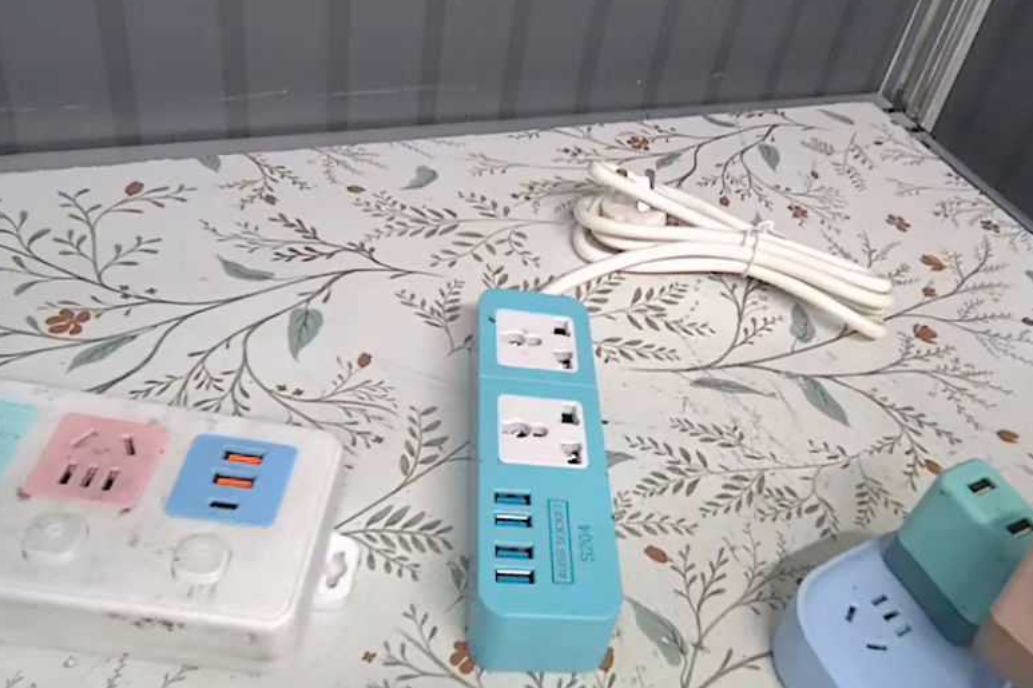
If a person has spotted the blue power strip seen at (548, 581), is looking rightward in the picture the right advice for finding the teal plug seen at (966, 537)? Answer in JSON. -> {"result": "yes"}
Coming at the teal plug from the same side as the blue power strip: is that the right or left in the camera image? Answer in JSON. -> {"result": "left"}
